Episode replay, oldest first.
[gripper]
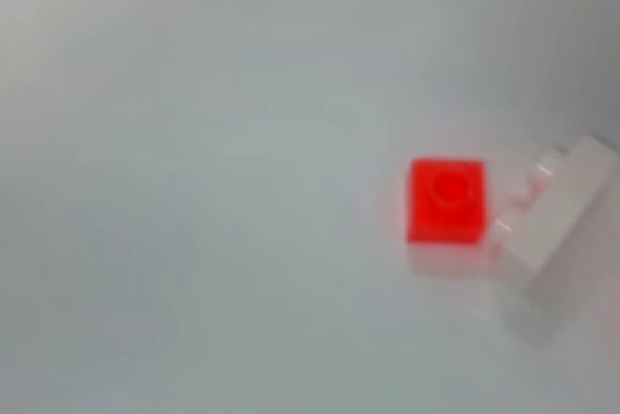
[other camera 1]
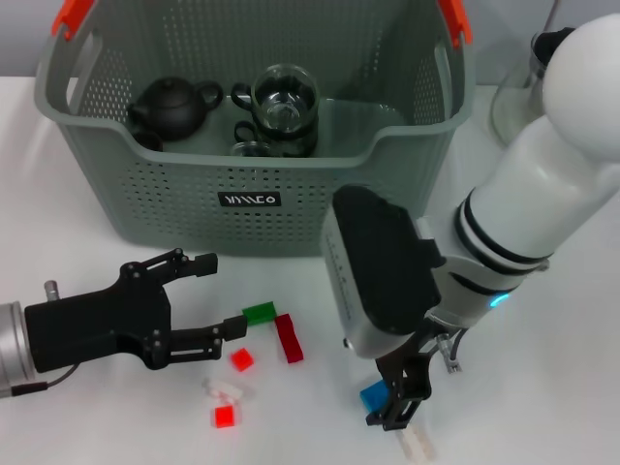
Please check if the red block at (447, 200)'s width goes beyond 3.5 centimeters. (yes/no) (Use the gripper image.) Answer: No
